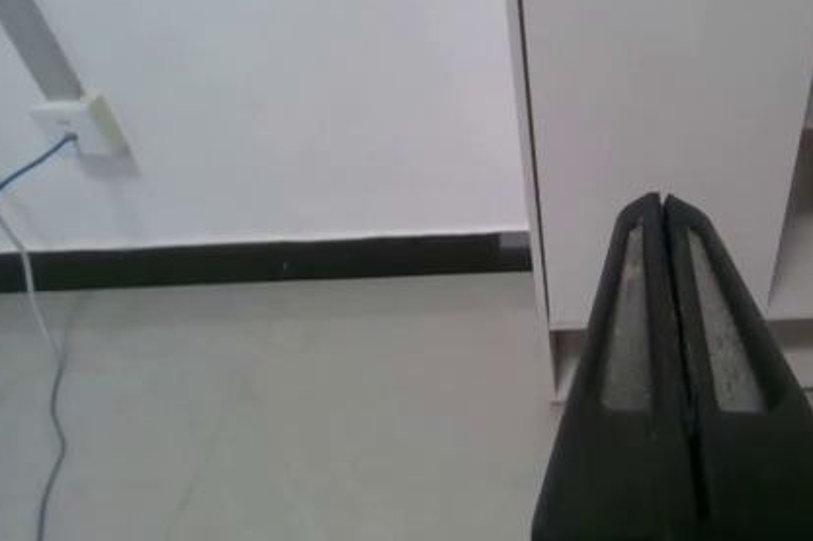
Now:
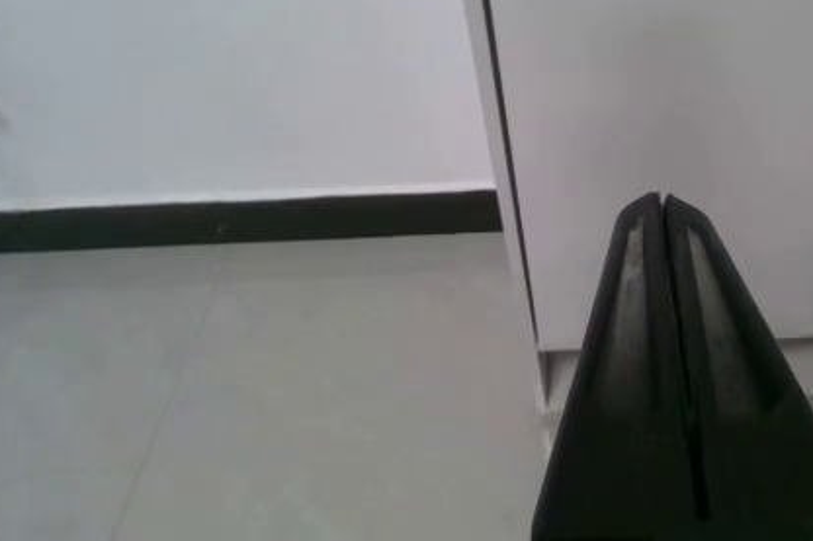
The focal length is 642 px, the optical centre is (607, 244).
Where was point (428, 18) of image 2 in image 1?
[469, 87]
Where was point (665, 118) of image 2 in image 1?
[643, 115]
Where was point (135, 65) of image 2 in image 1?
[244, 126]
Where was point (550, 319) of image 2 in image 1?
[562, 295]
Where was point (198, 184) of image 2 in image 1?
[273, 226]
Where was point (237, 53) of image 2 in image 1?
[322, 116]
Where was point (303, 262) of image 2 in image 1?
[352, 294]
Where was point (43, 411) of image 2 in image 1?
[131, 408]
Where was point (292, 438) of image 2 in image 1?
[341, 426]
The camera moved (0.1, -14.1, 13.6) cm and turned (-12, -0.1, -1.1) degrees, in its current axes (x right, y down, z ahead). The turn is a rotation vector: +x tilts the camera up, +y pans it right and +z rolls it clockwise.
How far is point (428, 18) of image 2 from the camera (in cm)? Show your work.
Same point in image 1: (469, 87)
Lens distortion: small
With the camera's turn undone = (469, 87) rotated by (12, 0.1, 1.1) degrees = (464, -68)
Shift in y = -68 - 18 = -86 px
Pixels from centre = -68 - 244 = -312 px
Depth = (focal length * move down - pixels from centre * move ahead) / shift = (642 * (-14.1) - (-312) * 13.6) / (-86) = (-9052.2 - (-4243.2)) / (-86) = -4809 / (-86) = 55.9 cm
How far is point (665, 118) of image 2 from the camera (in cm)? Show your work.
Same point in image 1: (643, 115)
Lens distortion: small
With the camera's turn undone = (643, 115) rotated by (12, 0.1, 1.1) degrees = (651, -33)
Shift in y = -33 - 118 = -151 px
Pixels from centre = -33 - 244 = -277 px
Depth = (focal length * move down - pixels from centre * move ahead) / shift = (642 * (-14.1) - (-277) * 13.6) / (-151) = (-9052.2 - (-3767.2)) / (-151) = -5285 / (-151) = 35.0 cm
